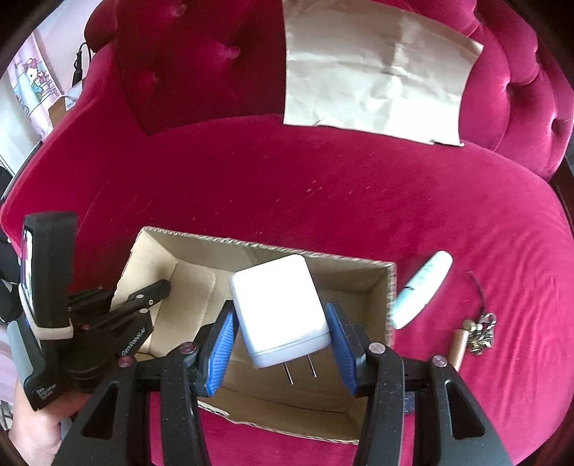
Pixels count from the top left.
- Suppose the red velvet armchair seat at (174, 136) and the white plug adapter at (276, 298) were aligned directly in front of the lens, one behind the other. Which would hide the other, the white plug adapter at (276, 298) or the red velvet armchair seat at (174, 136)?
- the white plug adapter
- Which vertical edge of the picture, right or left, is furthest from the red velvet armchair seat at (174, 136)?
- right
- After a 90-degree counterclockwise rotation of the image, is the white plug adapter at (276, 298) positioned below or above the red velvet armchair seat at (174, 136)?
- above
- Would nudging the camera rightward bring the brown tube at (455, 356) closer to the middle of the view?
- yes
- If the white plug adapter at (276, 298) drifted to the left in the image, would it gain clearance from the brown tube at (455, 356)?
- yes
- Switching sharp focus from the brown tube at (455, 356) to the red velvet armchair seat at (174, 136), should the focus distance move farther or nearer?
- farther
